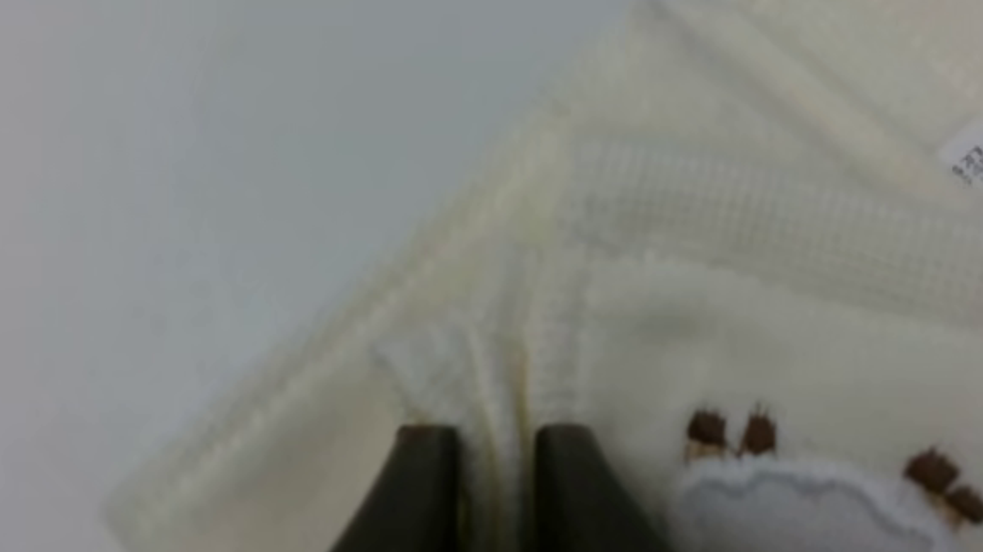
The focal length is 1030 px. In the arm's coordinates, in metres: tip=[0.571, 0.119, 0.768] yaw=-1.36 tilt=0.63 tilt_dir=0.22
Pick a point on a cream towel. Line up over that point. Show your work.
Cream towel: pixel (735, 235)
Where the gripper would land: (486, 477)
Offset right in the picture ~ 0.034 m
Offset up in the picture ~ 0.031 m
Picture right, in the arm's axes = (cos(yaw), sin(yaw)) = (cos(-1.36), sin(-1.36)) = (0.209, -0.978)
Picture up, in the arm's axes = (-sin(yaw), cos(yaw)) = (0.978, 0.209)
Move = offset right * picture right + offset up * picture up = 0.034 * (0.209, -0.978) + 0.031 * (0.978, 0.209) = (0.037, -0.027) m
Target = tip + move = (0.571, 0.119) + (0.037, -0.027) = (0.608, 0.092) m
Length of the move = sqrt(0.037**2 + (-0.027)**2) = 0.046 m
Lined up before moving (within 0.02 m)? 0.046 >= 0.02, so no
